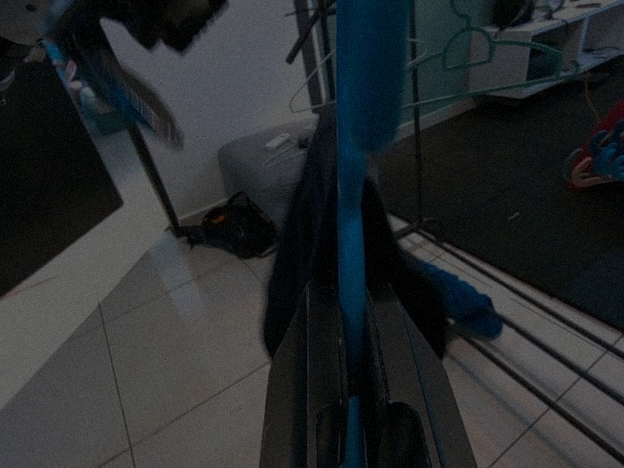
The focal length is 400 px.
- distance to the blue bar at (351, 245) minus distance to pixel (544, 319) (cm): -93.0
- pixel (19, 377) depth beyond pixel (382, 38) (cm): 101.6
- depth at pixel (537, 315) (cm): 103.4
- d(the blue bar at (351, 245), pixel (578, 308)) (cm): 119.2
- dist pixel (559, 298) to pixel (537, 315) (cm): 9.7
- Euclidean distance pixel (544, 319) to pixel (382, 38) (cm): 114.3
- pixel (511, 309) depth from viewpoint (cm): 106.9
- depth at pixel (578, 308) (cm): 103.6
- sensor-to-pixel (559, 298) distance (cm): 107.3
